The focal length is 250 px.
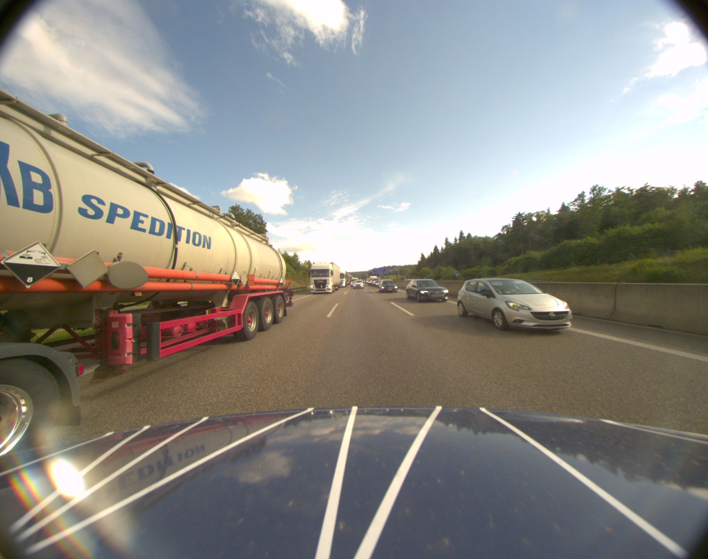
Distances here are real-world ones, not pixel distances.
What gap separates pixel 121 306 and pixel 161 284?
1.89 ft

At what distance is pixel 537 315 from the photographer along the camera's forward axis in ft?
20.7

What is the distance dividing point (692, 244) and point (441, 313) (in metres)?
39.9

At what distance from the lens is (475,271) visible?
78.8 metres

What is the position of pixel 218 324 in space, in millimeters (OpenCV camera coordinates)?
(-2804, 855, 5088)

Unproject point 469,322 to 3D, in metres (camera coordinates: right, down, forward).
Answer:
(4.12, 1.44, 8.93)

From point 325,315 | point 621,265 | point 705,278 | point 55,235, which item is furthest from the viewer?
point 621,265

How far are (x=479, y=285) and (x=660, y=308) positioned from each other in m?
4.35

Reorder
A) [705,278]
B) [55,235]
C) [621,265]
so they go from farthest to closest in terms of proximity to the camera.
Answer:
[621,265]
[705,278]
[55,235]

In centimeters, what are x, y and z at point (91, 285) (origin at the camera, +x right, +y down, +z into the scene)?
(-285, 3, 268)

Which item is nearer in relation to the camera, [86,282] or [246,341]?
[86,282]

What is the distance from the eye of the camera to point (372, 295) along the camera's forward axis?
2458cm

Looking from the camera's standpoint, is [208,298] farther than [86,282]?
Yes

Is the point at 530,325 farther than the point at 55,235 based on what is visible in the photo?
Yes

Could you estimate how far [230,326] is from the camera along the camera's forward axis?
19.2 ft

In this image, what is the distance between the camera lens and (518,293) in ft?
26.0

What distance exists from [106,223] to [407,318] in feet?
29.4

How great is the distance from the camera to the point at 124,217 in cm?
335

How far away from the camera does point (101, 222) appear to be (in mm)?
2998

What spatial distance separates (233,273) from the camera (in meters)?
6.22

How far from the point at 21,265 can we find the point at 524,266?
63847 mm

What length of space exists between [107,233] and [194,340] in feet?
9.38

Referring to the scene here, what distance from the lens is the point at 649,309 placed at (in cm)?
687
